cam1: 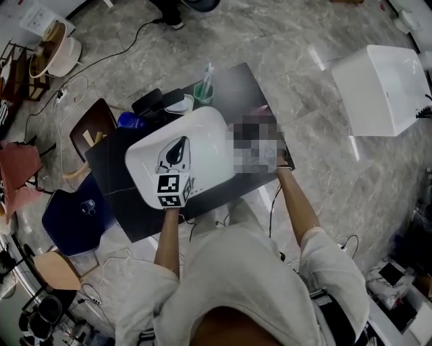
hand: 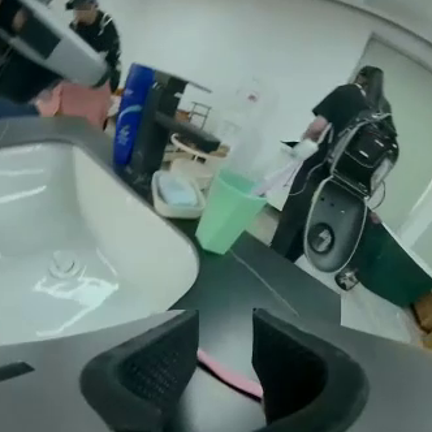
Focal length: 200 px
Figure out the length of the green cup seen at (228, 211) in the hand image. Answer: 10.8 cm
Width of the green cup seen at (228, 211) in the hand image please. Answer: 5.7 cm
